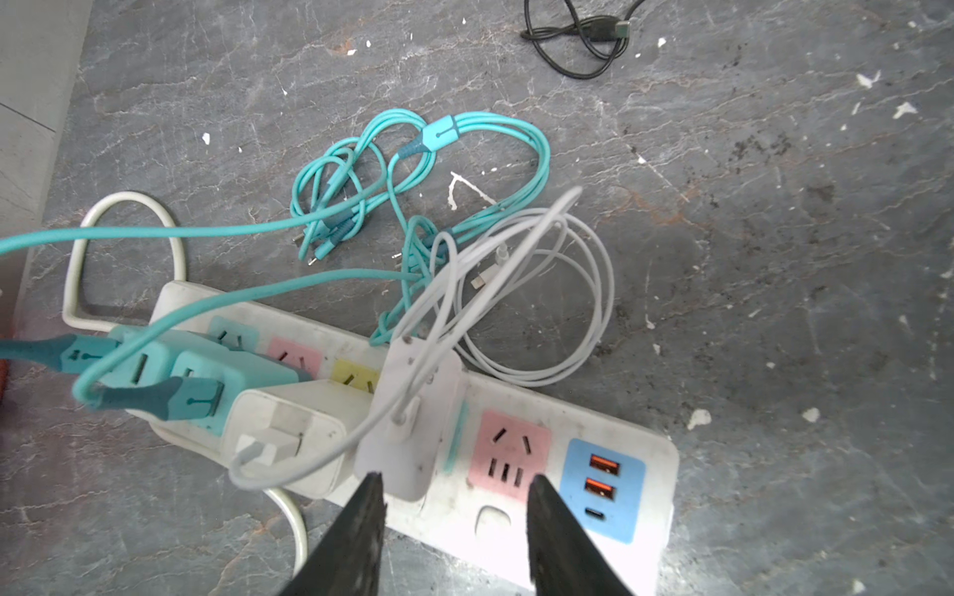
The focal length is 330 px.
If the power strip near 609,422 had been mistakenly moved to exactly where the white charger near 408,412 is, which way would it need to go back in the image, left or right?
right
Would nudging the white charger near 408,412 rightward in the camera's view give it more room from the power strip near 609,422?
no
